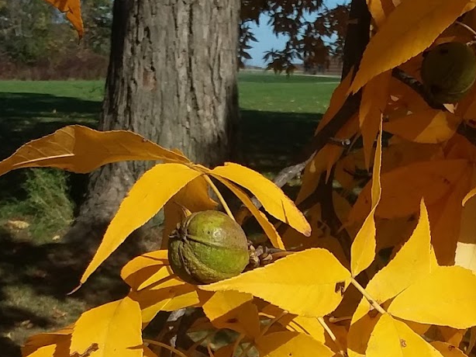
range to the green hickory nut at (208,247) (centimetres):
53.0
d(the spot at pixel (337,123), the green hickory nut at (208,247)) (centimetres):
23.6
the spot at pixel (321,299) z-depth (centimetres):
46.3
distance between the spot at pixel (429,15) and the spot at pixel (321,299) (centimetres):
16.7
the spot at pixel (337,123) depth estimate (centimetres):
72.2
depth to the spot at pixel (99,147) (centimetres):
50.8
